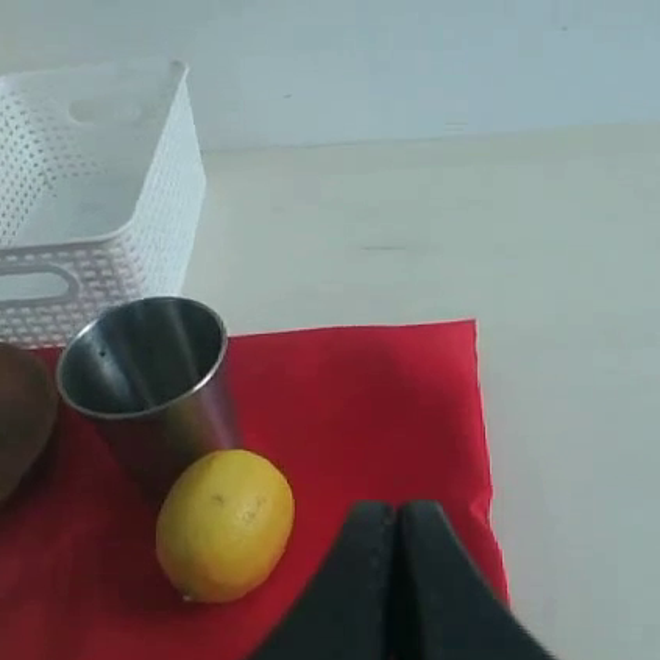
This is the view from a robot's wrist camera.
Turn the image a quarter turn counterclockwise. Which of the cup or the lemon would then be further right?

the lemon

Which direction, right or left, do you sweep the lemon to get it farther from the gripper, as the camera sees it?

left

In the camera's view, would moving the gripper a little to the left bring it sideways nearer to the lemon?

yes

